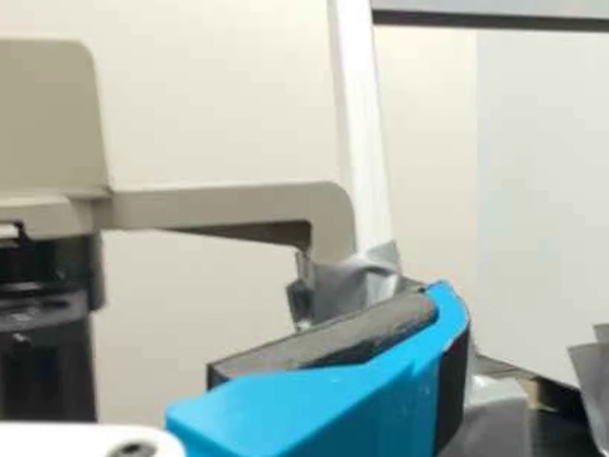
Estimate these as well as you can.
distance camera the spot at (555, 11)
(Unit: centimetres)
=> 39.7cm.
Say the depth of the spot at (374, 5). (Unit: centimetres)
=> 38.0cm.
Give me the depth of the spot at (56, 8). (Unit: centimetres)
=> 108.8cm.
